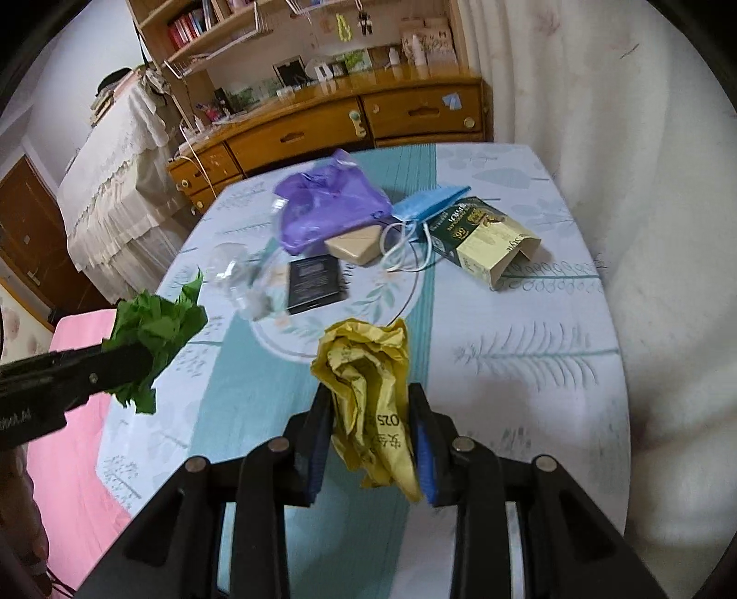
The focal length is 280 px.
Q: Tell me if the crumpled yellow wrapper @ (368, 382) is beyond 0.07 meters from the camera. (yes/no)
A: Yes
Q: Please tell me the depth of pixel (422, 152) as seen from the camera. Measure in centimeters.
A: About 41 centimeters from the camera.
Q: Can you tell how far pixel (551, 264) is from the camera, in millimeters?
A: Estimated at 243 millimeters.
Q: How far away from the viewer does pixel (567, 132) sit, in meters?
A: About 0.25 meters from the camera.
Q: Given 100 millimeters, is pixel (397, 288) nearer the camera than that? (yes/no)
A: No
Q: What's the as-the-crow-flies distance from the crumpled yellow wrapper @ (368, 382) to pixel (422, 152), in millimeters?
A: Just about 443 millimeters.
